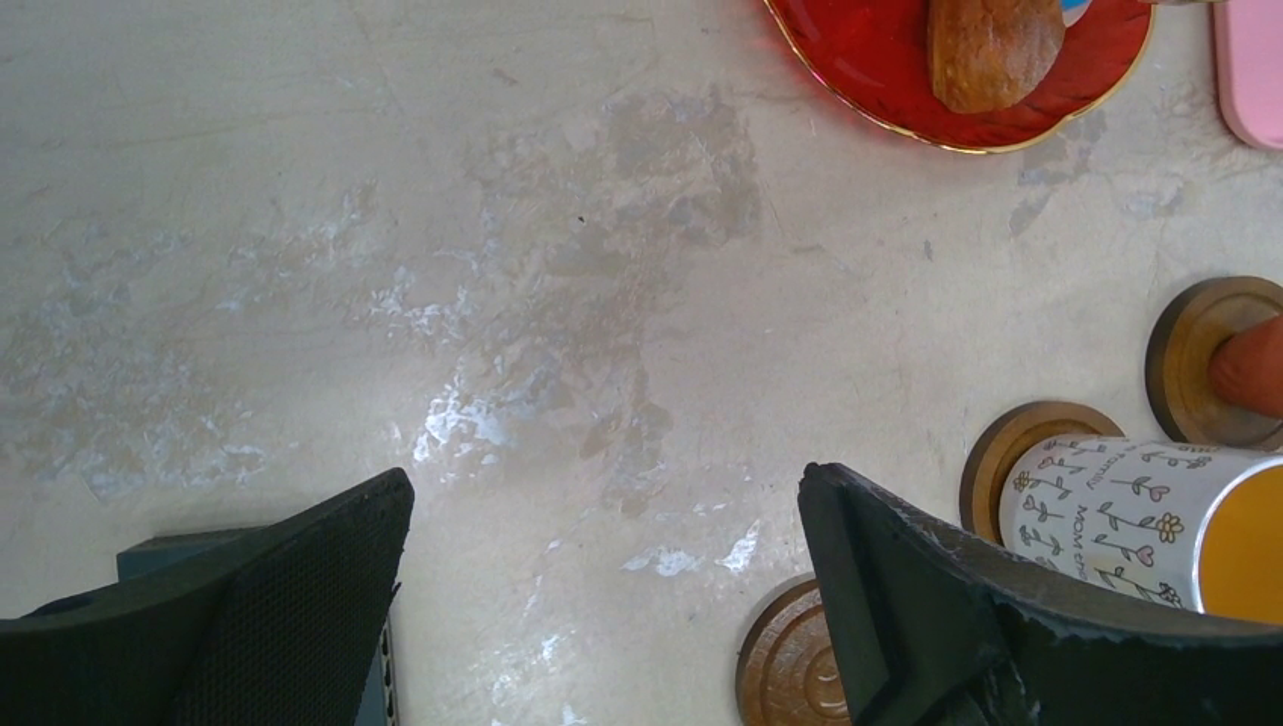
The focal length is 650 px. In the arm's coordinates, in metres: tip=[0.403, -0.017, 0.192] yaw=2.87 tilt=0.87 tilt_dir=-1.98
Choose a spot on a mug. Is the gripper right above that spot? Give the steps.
Mug: at (1147, 518)
Going straight down, the gripper lands at: (577, 429)
Error right in the image ≈ 0.227 m
Error up in the image ≈ -0.031 m
Image right, in the arm's axes = (cos(yaw), sin(yaw)) = (cos(2.87), sin(2.87)) = (-0.963, 0.268)
Image up, in the arm's axes = (-sin(yaw), cos(yaw)) = (-0.268, -0.963)
Move = error right × image right + error up × image up = 0.227 × (-0.963, 0.268) + (-0.031) × (-0.268, -0.963) = (-0.210, 0.091) m
New position = tip + move = (0.403, -0.017) + (-0.210, 0.091) = (0.193, 0.074) m
Distance to move = √((-0.210)² + 0.091²) = 0.229 m
Lined up (within 0.02 m)? 0.229 ≥ 0.02, so no
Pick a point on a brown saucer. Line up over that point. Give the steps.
Brown saucer: at (1223, 306)
Going straight down, the gripper lands at: (577, 429)
Error right in the image ≈ 0.372 m
Error up in the image ≈ 0.069 m
Image right, in the arm's axes = (cos(yaw), sin(yaw)) = (cos(2.87), sin(2.87)) = (-0.963, 0.268)
Image up, in the arm's axes = (-sin(yaw), cos(yaw)) = (-0.268, -0.963)
Move = error right × image right + error up × image up = 0.372 × (-0.963, 0.268) + 0.069 × (-0.268, -0.963) = (-0.377, 0.033) m
New position = tip + move = (0.403, -0.017) + (-0.377, 0.033) = (0.026, 0.016) m
Distance to move = √((-0.377)² + 0.033²) = 0.378 m
Lined up to begin with (within 0.02 m)? 0.378 ≥ 0.02, so no
